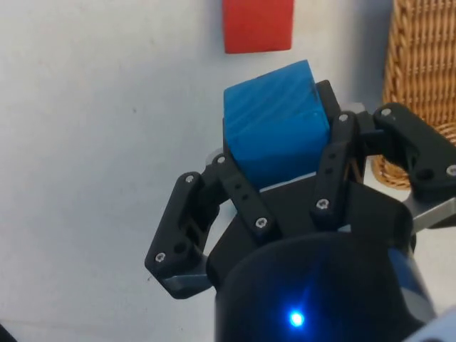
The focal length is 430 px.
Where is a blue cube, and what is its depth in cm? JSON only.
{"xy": [276, 122], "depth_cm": 17.2}
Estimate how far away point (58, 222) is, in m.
0.493
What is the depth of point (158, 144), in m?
0.431
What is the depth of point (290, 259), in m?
0.116
